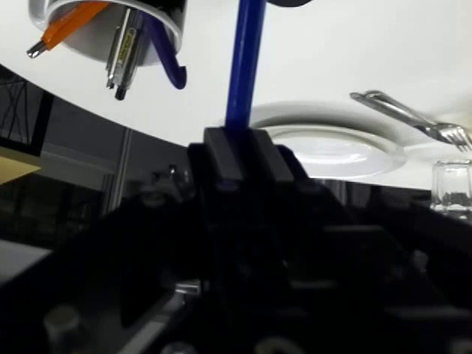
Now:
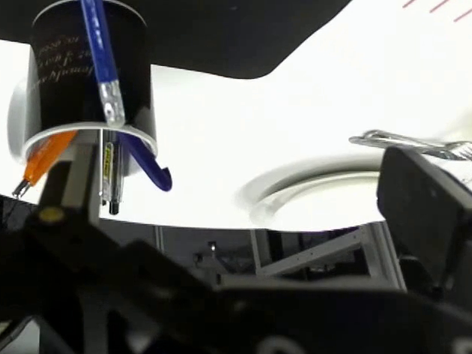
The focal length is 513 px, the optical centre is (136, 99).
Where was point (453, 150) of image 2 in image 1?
[442, 130]
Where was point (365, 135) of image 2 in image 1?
[367, 94]
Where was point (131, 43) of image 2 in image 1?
out of view
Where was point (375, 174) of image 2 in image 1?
[361, 134]
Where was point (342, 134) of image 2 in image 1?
[345, 87]
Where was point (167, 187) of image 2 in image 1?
[180, 85]
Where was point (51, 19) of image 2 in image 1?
out of view
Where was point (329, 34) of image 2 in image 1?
out of view
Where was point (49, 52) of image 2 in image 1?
out of view
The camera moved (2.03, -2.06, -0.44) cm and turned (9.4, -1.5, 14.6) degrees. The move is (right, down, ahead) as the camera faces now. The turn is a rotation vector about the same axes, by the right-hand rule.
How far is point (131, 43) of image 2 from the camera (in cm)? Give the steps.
Same point in image 1: out of view, so can't triangulate
Estimated depth ≈ 34.1 cm
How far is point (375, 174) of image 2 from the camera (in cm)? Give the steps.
Same point in image 1: (361, 134)
Lens distortion: small
Corrected for the turn = (361, 134) rotated by (-9.4, 1.5, -14.6) degrees = (393, 158)
Parallax in x = 393 − 375 = 18 px
Pixels from centre = 393 − 136 = 257 px
Depth = (focal length × move right − pixels from centre × move ahead) ÷ parallax = (513 × 2.03 − 257 × (-0.44)) ÷ 18 = (1041.39 − (-113.08)) ÷ 18 = 1154.47 ÷ 18 = 64.1 cm
